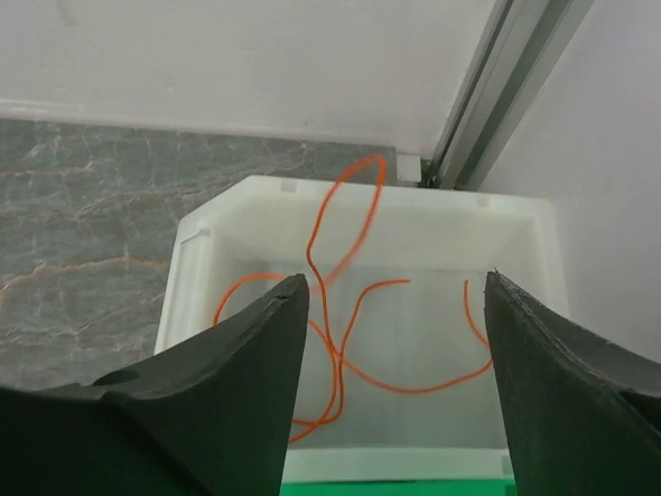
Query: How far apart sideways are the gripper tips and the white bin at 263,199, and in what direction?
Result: left: 0.059 m
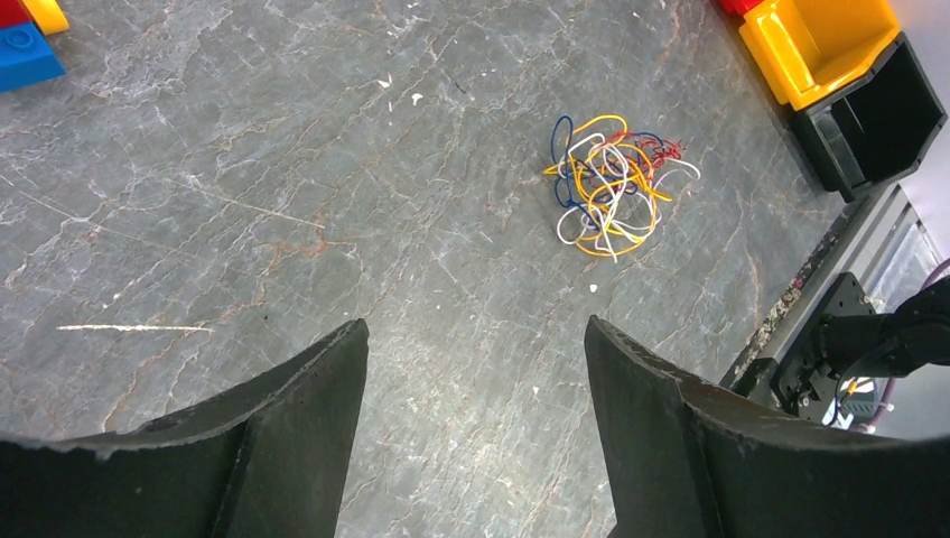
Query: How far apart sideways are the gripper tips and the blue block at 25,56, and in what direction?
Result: left: 0.212 m
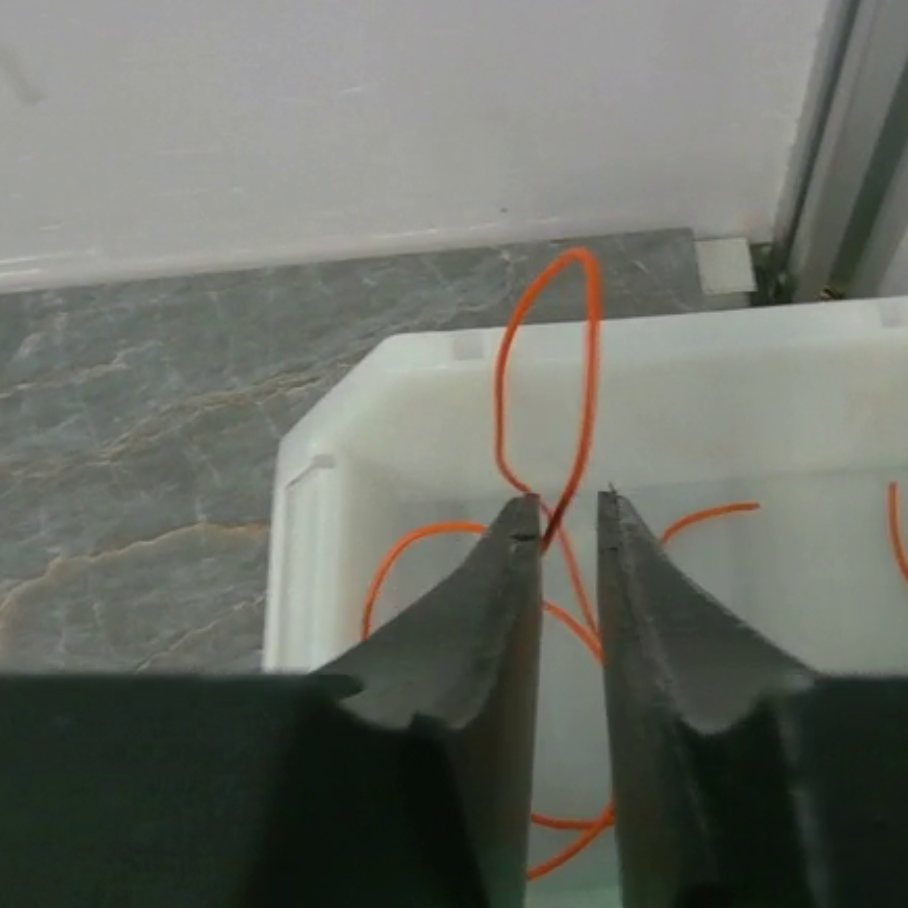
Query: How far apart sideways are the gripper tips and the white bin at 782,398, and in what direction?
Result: right: 0.049 m
